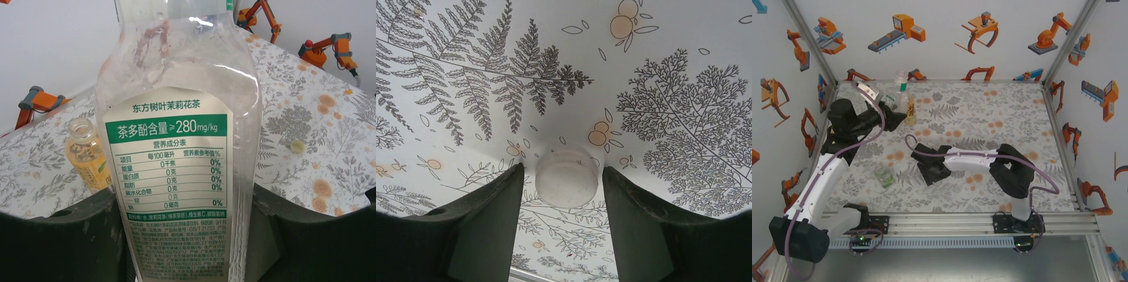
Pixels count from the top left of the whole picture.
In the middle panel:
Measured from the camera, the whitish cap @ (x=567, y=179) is 14 cm away.
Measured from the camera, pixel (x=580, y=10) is 10 cm away.
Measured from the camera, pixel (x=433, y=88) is 12 cm away.
